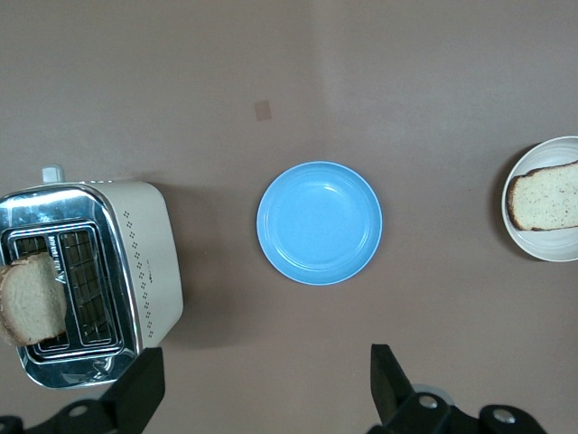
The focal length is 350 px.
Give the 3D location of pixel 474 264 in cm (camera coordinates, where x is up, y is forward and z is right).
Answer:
(-7.3, 58.2, 30.6)

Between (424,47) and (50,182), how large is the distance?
1.868 feet

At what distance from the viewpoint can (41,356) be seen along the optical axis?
422 mm

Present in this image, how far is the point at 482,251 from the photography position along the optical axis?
579mm

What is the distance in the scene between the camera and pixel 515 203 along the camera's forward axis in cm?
54.9

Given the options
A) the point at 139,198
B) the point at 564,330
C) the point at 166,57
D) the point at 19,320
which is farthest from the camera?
the point at 564,330

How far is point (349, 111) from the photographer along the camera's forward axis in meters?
0.554

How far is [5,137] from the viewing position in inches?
22.32

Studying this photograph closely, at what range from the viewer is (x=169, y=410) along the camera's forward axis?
62.4 centimetres

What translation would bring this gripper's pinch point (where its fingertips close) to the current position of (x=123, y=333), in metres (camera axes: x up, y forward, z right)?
(-0.073, 0.256, -0.193)

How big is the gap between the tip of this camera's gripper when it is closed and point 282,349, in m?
0.470

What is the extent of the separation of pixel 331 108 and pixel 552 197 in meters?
0.375

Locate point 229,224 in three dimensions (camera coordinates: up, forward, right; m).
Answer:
(-0.006, 0.580, -0.102)

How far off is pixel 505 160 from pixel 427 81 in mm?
179

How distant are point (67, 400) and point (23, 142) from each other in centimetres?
45.5

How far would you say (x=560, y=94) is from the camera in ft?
1.791

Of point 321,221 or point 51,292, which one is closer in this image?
point 51,292

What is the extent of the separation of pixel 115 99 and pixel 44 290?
12.33 inches

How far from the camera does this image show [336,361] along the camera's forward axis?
0.608 m

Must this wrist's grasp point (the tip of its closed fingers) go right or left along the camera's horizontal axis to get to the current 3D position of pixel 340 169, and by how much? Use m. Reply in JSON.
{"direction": "right", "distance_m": 0.087}

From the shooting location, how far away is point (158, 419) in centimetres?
62.7

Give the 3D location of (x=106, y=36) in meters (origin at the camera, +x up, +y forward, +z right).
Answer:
(0.289, 0.545, -0.292)

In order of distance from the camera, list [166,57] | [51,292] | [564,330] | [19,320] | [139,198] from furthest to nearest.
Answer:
[564,330]
[166,57]
[139,198]
[51,292]
[19,320]

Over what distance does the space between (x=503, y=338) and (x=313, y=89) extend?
0.528 metres

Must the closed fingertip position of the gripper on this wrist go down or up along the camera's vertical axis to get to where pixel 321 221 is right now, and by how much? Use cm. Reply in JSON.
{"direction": "up", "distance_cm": 6.0}

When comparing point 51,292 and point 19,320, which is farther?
point 51,292
